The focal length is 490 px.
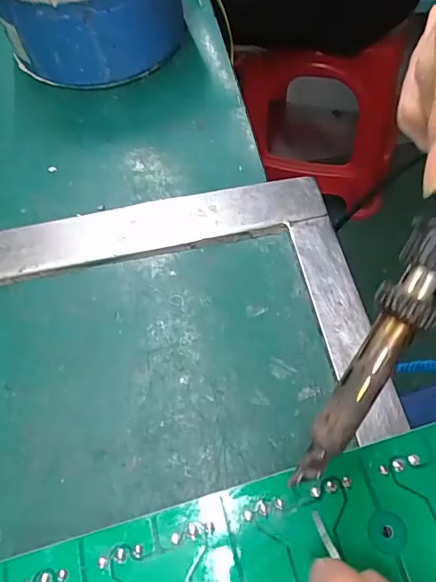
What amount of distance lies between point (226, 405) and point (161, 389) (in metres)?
0.03

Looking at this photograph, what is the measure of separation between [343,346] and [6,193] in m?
0.21

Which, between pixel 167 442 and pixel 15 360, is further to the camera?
pixel 15 360

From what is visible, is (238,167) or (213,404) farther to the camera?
(238,167)

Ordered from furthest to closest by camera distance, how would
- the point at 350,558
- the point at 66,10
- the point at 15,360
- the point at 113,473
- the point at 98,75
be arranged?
1. the point at 98,75
2. the point at 66,10
3. the point at 15,360
4. the point at 113,473
5. the point at 350,558

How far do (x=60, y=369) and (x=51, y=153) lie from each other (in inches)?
5.55

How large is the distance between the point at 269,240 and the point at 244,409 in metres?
0.09

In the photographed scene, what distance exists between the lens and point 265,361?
24.1 centimetres

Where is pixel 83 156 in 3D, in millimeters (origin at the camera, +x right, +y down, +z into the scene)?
(-83, -83, 308)

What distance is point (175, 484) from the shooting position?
217 mm

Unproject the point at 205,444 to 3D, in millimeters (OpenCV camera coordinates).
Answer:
(-5, 69, 224)

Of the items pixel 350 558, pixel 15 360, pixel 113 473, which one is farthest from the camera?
pixel 15 360

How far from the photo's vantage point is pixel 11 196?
295 mm

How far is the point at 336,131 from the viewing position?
1.29 metres

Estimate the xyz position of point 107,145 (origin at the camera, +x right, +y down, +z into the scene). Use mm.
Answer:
(-69, -91, 313)

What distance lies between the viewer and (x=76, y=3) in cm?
28.5

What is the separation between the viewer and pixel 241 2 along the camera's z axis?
2.951 ft

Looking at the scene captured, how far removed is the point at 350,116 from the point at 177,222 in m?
1.16

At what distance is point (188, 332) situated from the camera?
0.25m

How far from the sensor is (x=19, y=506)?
0.22 meters

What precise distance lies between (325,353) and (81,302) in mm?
129

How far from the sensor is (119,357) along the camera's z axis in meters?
0.25
